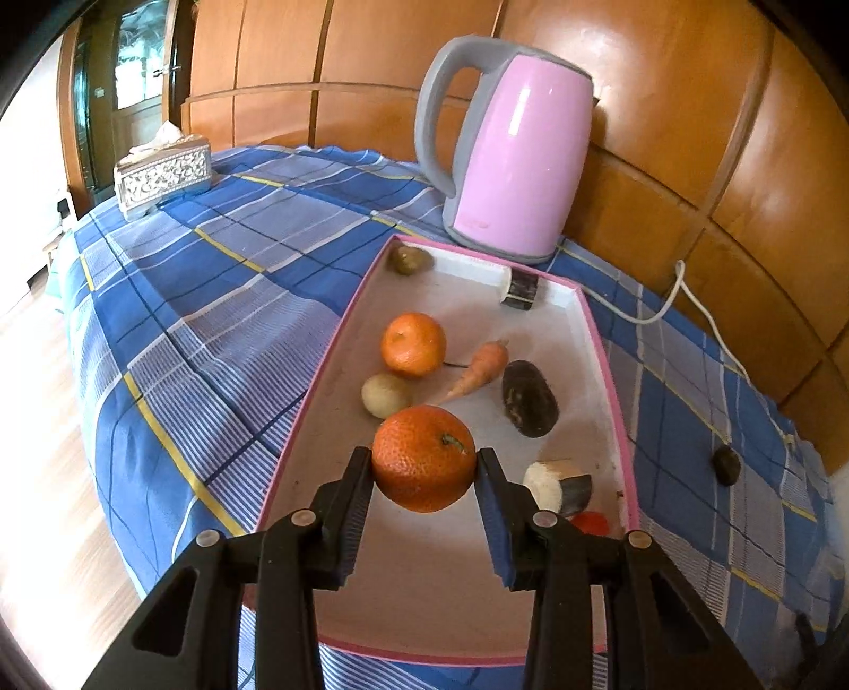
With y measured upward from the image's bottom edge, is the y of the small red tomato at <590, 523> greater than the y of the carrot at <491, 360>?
no
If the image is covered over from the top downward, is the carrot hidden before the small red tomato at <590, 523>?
yes
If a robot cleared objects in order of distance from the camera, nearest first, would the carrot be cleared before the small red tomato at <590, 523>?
no
